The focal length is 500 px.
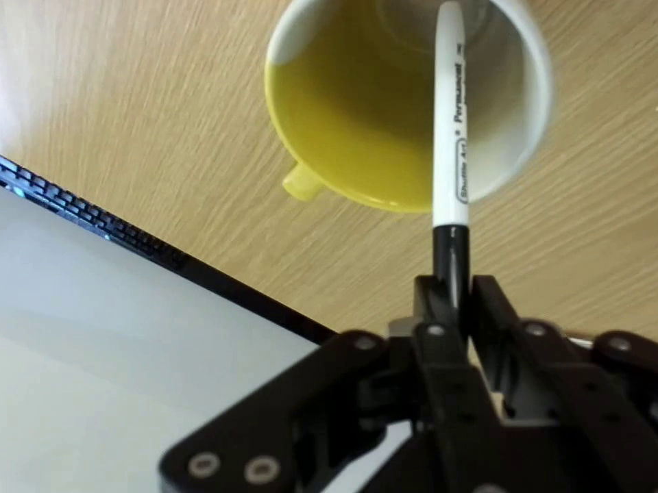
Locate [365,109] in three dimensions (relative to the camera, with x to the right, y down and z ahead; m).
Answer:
(0.018, -0.066, 0.241)

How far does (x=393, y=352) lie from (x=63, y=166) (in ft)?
1.206

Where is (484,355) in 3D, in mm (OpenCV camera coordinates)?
(46, 32, 143)

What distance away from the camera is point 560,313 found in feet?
1.267

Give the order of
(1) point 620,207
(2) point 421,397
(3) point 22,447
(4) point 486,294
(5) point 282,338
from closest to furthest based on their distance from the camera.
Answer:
(2) point 421,397
(4) point 486,294
(1) point 620,207
(3) point 22,447
(5) point 282,338

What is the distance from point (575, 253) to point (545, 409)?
0.266 m

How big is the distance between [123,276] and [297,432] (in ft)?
1.958

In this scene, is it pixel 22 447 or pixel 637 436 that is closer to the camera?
pixel 637 436

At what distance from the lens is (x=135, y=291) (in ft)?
2.098

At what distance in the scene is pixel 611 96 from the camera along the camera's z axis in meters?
0.247

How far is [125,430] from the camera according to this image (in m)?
0.577

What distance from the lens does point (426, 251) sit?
37.0cm

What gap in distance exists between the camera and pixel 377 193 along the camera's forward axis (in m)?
0.214

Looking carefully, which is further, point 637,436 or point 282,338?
point 282,338

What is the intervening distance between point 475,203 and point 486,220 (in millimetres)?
17

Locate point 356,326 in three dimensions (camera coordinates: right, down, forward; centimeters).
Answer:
(2.6, 7.6, 47.4)

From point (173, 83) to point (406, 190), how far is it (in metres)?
0.180

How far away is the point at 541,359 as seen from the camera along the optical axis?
0.109 meters

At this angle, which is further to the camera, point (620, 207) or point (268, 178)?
point (268, 178)

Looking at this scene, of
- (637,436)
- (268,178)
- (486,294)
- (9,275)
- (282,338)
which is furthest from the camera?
(282,338)

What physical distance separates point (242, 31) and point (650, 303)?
0.332m

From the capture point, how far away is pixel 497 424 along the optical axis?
0.277 ft

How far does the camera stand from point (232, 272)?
1.504 feet
